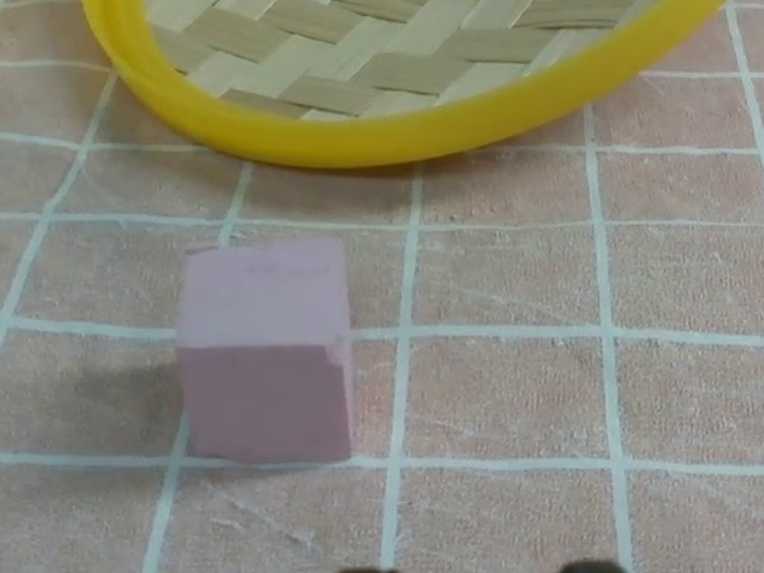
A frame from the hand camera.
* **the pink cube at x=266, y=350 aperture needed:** 4 cm
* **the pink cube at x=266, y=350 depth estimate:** 27 cm
